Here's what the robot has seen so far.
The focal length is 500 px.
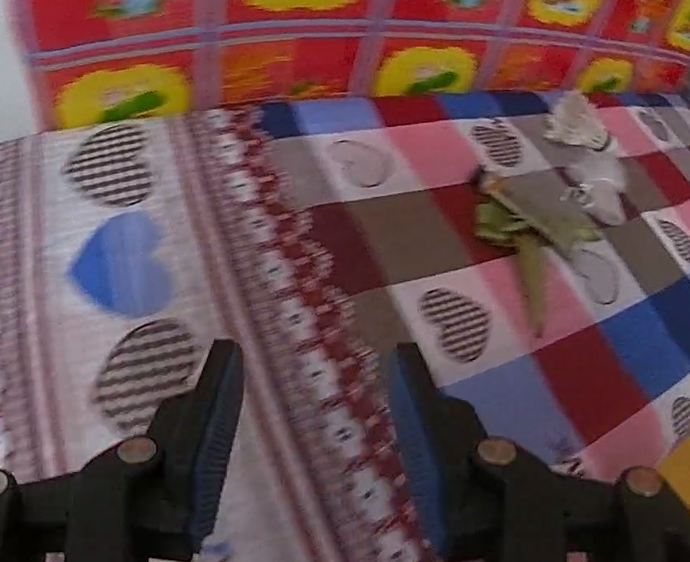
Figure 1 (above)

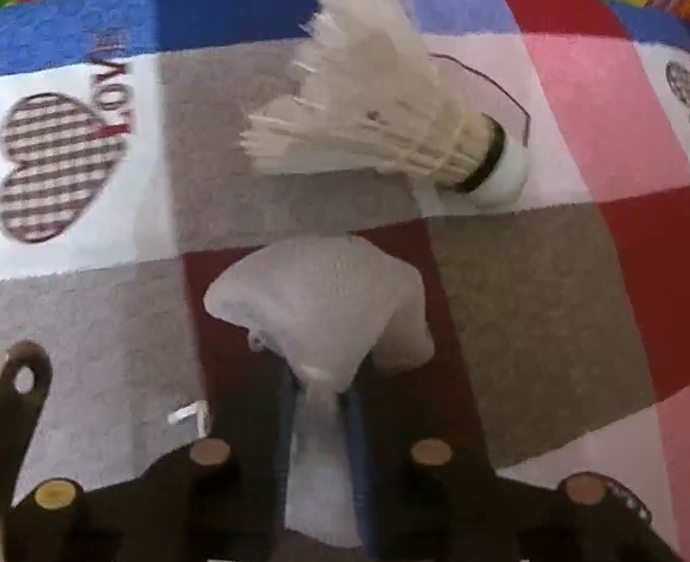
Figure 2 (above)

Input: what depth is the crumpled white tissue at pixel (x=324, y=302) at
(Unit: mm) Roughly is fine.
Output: ~112 mm
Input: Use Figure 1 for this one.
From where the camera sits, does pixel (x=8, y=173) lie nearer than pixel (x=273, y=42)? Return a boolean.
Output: True
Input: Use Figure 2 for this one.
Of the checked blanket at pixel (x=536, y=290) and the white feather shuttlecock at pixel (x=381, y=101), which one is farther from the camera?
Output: The checked blanket
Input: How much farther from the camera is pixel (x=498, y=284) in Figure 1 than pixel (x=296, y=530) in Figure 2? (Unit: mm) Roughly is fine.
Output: 247 mm
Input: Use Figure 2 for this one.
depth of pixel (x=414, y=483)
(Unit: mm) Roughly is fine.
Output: ~80 mm
